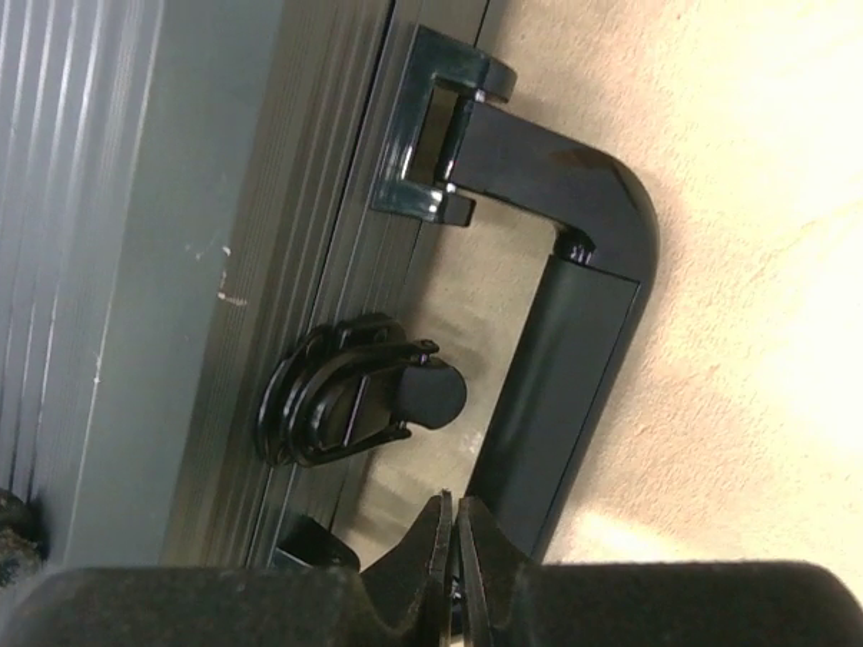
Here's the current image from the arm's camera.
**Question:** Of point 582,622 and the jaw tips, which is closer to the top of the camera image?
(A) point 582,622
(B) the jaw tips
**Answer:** B

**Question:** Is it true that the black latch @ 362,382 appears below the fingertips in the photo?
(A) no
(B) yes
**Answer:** A

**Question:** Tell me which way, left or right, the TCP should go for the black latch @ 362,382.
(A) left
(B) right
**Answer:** A

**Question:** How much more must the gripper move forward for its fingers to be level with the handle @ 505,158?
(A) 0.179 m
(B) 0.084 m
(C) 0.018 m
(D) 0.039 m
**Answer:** D

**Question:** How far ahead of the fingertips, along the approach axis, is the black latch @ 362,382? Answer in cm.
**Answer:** 1.2 cm

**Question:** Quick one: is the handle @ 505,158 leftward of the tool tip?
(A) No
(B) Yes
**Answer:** A

